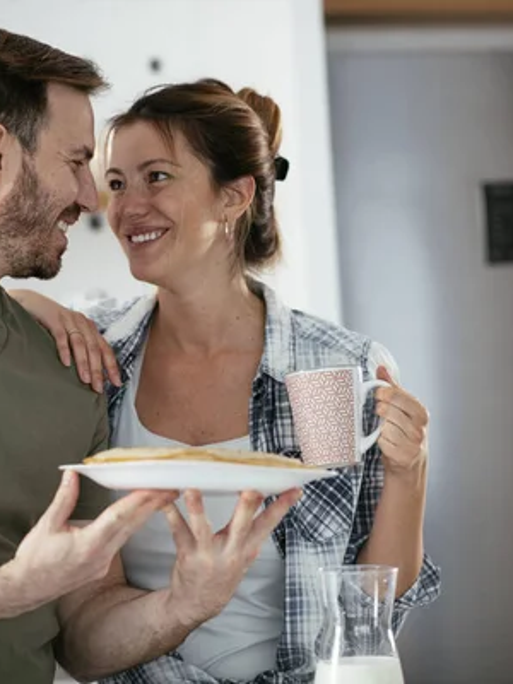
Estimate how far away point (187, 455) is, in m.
1.562
